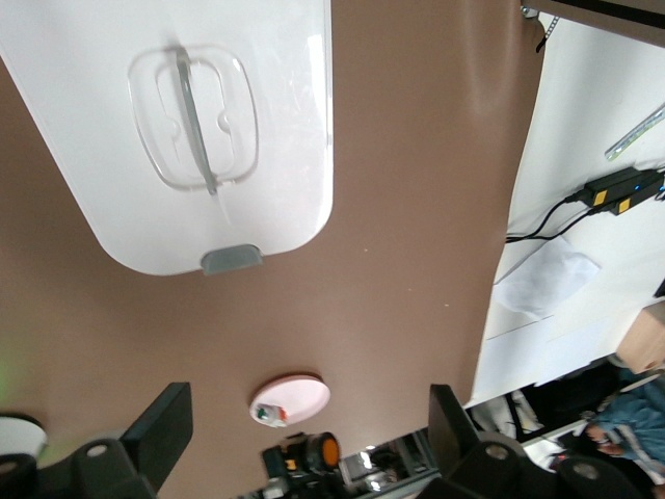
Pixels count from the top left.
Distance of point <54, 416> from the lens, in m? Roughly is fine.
0.74m
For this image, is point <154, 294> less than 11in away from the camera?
no
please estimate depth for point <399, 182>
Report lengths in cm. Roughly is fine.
64cm
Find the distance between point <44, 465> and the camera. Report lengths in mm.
828mm
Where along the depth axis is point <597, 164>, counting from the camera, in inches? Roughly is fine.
29in
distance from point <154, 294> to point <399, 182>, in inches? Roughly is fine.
17in
